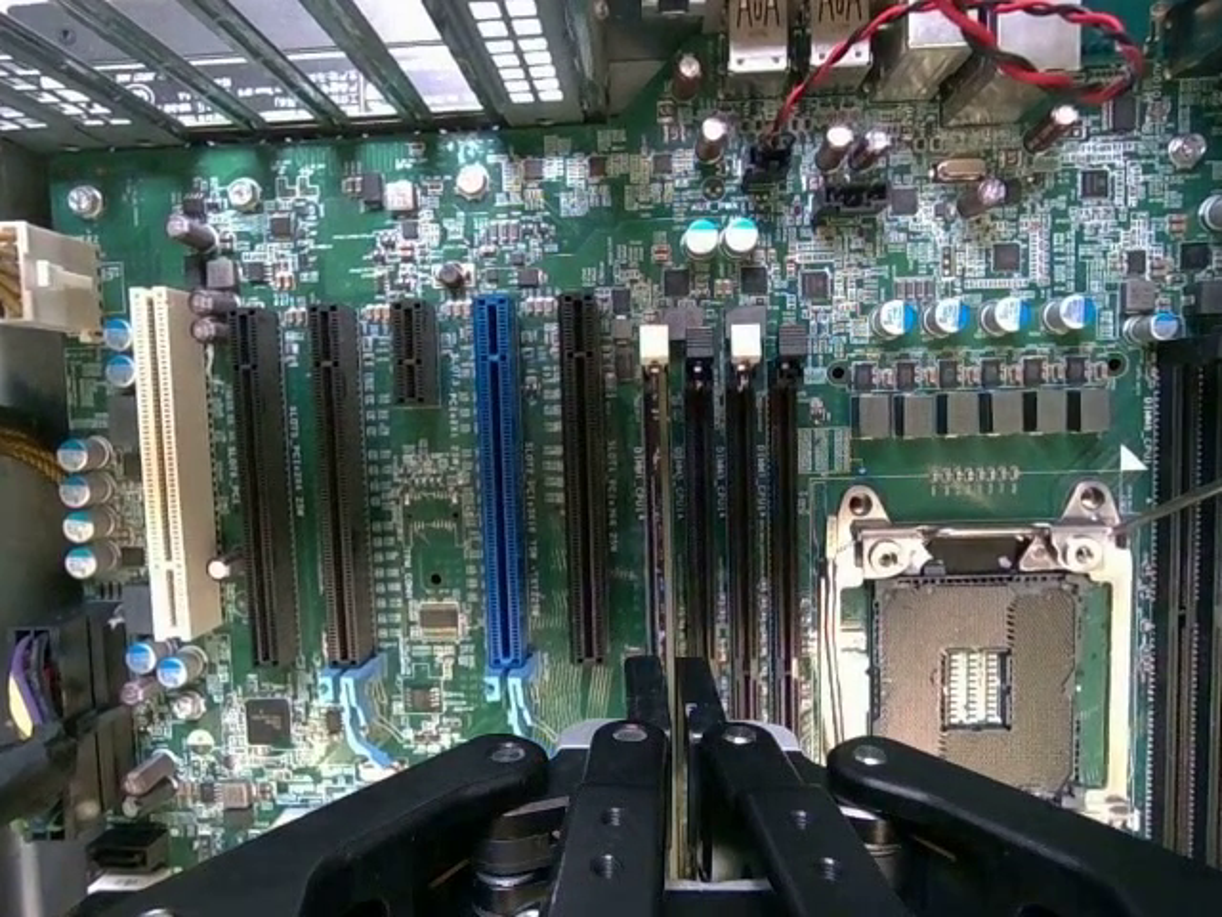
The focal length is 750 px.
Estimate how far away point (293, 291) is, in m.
0.190
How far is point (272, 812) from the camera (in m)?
0.201
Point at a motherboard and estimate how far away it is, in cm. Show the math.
Pixel: (472, 421)
Endpoints: (76, 465), (1156, 426)
Size in pixels = sqrt((1156 - 76)^2 + (465 - 426)^2) = 1081 px
Real size: about 26.8 cm
Distance = focal length * real size / size in pixels = 750 * 26.8 / 1081 = 18.6 cm
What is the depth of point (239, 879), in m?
0.074
